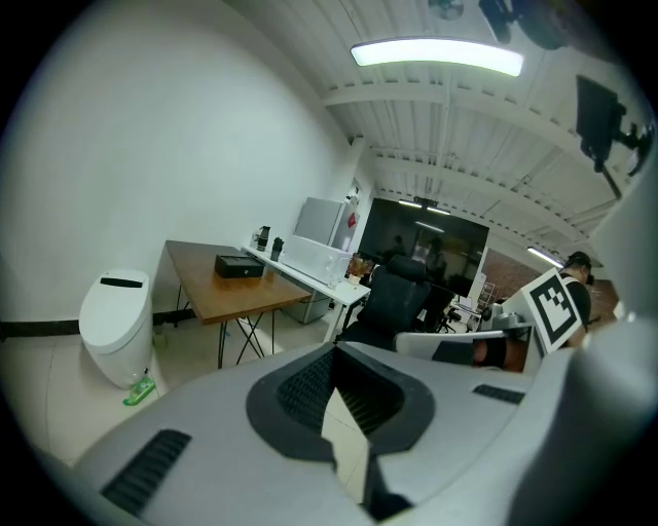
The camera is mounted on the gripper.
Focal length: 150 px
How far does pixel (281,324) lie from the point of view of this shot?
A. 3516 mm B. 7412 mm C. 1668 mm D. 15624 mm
C.
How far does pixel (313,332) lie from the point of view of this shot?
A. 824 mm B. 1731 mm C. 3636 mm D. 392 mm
B.
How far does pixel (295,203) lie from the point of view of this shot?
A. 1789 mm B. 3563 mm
A.
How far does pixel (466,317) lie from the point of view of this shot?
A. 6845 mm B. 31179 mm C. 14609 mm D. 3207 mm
D.
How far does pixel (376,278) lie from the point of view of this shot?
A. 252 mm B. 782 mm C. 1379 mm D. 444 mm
C.
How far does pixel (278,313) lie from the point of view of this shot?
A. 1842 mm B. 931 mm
A.
